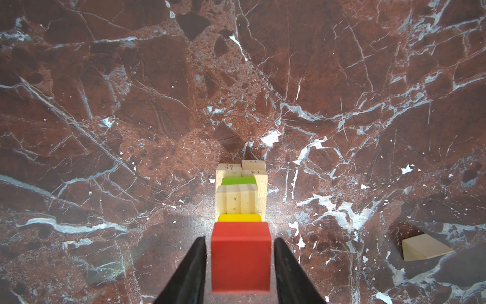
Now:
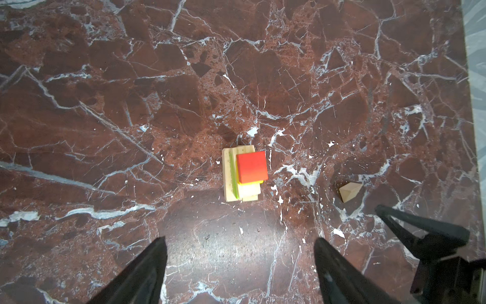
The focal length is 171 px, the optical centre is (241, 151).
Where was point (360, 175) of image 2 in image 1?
[447, 225]
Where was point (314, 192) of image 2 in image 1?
[357, 240]
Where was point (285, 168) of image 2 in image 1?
[316, 199]
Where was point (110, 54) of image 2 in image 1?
out of view
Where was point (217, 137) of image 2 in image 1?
[212, 144]
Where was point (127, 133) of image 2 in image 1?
[86, 128]
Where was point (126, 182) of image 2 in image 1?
[90, 193]
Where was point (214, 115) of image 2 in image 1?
[210, 109]
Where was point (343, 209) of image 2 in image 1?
[401, 269]
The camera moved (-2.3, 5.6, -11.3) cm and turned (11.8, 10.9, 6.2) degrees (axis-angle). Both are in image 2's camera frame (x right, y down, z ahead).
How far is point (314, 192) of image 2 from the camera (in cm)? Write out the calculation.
Match in image 1: (357, 240)
Lens distortion: small, but non-square pixels can throw off triangulation
Depth by eye ≈ 31.8 cm
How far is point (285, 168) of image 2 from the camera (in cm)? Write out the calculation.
Match in image 1: (316, 199)
Lens distortion: small
Without the rotation = (316, 199) rotated by (-11.8, -10.9, -6.2) degrees = (290, 228)
Parallax in y = 228 - 168 = 60 px
Pixels from centre = 228 - 151 = 77 px
Depth = (focal length × move down - pixels from centre × move ahead) / parallax = (171 × 5.6 - 77 × (-11.3)) / 60 = (957.6 - (-870.1)) / 60 = 1827.7 / 60 = 30.5 cm
